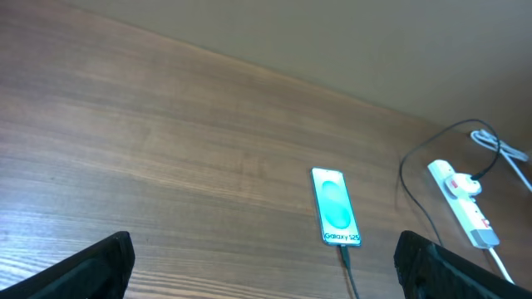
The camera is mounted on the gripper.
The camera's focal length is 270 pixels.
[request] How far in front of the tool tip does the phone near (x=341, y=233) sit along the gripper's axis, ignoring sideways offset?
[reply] 26.5 cm
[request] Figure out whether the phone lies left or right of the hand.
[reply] right
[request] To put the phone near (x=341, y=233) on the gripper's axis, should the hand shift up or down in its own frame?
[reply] down
